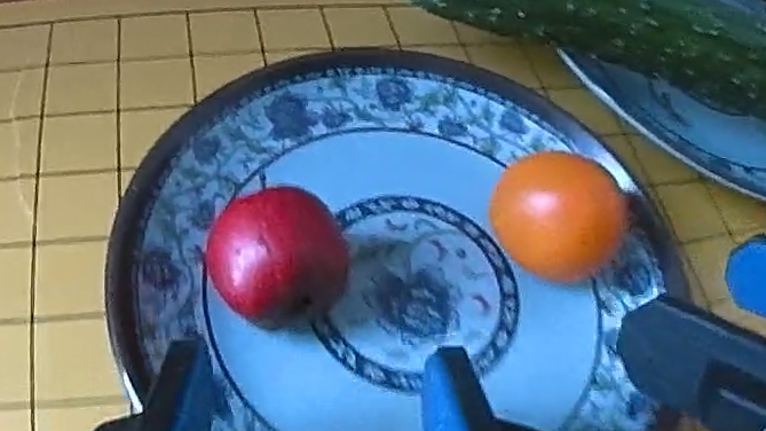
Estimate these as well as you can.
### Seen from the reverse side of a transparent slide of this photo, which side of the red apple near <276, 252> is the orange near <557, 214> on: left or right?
left

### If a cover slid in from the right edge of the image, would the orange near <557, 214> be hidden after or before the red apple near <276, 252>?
before

